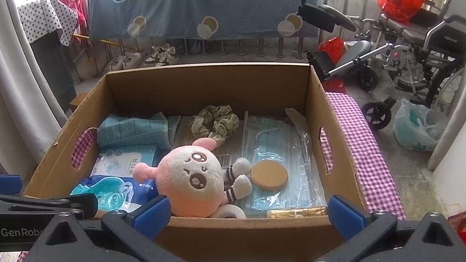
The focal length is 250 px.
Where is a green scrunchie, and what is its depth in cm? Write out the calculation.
Location: (214, 123)
Edge pixels: (196, 139), (232, 111)
Span in the image = √((232 − 196)² + (139 − 111)²) = 46 px
Actual span ≈ 7.4 cm
Distance from the camera = focal length × actual span / span in the image = 250 × 7.4 / 46 = 40.2 cm
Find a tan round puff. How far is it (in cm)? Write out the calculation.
Location: (269, 174)
Edge pixels: (250, 170), (288, 179)
Span in the image = √((288 − 250)² + (179 − 170)²) = 39 px
Actual span ≈ 5.3 cm
Distance from the camera = focal length × actual span / span in the image = 250 × 5.3 / 39 = 34.0 cm
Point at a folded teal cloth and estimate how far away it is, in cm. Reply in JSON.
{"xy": [133, 130], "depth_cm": 36.4}
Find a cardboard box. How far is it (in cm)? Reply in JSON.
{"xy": [206, 79], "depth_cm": 39.3}
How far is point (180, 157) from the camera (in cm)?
28.5
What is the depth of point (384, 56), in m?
0.93
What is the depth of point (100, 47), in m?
1.68
